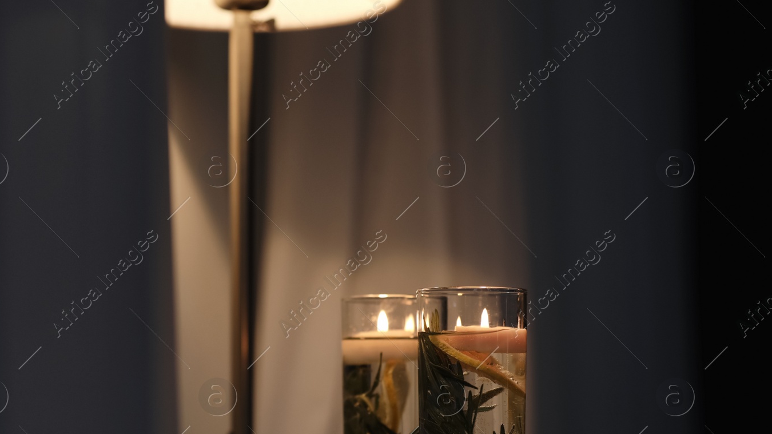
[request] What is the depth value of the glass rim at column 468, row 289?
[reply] Around 26.6in.
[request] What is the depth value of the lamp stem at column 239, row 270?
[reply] Around 33.4in.
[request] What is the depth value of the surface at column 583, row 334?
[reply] Around 33.2in.
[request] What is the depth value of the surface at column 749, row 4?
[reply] Around 33.0in.
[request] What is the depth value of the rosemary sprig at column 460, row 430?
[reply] Around 26.4in.
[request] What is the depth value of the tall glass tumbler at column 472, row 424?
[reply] Around 26.3in.
